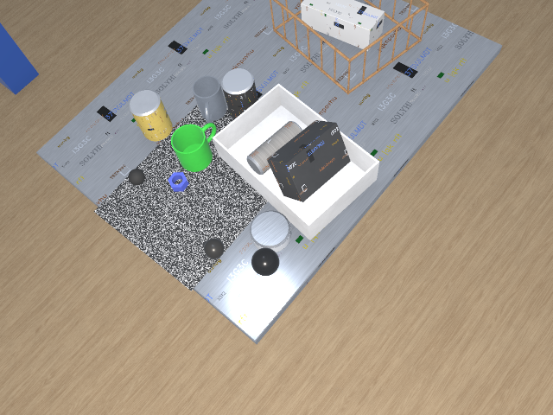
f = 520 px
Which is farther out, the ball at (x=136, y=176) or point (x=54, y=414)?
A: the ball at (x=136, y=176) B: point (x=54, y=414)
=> B
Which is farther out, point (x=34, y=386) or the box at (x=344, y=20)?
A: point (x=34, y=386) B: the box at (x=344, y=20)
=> A
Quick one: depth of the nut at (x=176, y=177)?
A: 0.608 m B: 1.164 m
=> B
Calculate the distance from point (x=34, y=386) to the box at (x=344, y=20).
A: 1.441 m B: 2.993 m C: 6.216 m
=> A
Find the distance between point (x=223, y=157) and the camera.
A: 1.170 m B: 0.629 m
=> A
